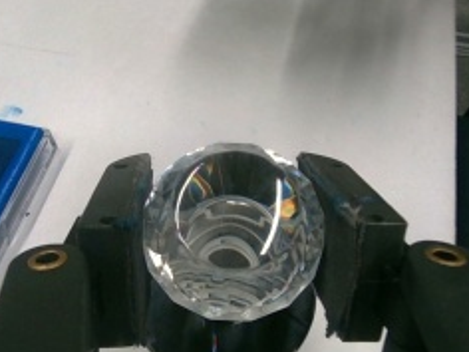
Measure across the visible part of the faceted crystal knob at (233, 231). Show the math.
Physical size ≈ 4.0 cm
Opposite edges: (233, 144), (233, 319)
Size in the image = 319 - 144 = 175 px
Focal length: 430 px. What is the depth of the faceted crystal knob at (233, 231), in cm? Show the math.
Distance from the camera = focal length × physical size / size in the image = 430 × 4.0 / 175 = 9.8 cm
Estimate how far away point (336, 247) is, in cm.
8.7
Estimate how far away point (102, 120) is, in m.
0.226
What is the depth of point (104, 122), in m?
0.225
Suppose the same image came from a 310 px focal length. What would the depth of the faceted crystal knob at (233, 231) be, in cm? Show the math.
Distance from the camera = focal length × physical size / size in the image = 310 × 4.0 / 175 = 7.1 cm
